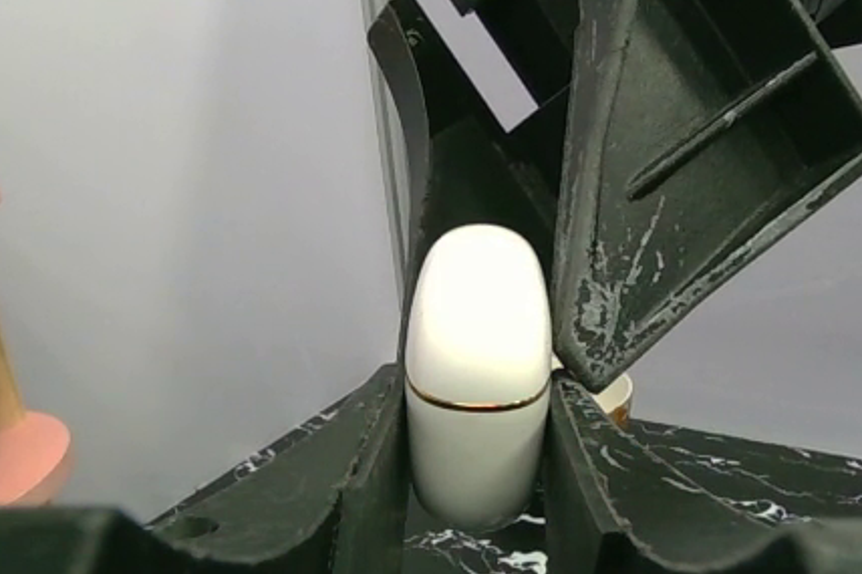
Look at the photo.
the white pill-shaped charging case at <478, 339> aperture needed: 2 centimetres.
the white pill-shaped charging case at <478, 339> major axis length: 5 centimetres.
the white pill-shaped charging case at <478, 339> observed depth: 11 centimetres.
